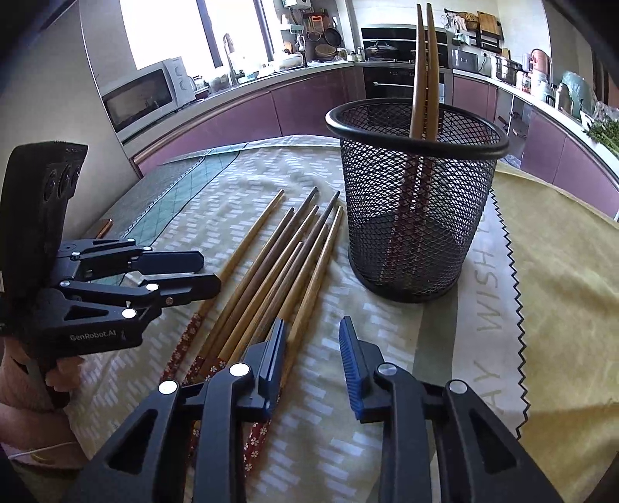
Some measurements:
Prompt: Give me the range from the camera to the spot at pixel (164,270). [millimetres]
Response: approx. 161 mm

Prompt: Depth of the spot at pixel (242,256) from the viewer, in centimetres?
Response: approx. 18.3 cm

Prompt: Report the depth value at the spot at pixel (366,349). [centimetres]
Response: approx. 9.3 cm

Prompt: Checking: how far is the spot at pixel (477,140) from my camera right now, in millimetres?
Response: approx. 92 mm

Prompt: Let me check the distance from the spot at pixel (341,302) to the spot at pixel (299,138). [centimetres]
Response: approx. 26.4 cm

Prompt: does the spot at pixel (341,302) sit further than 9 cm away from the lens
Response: yes

